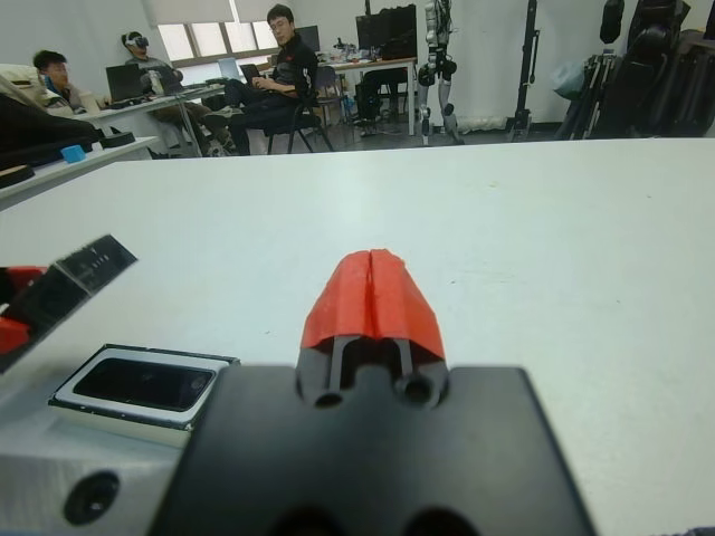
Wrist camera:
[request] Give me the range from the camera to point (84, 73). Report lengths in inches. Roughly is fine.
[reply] Estimated at 104 in.
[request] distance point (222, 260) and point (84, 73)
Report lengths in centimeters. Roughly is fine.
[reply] roughly 362 cm
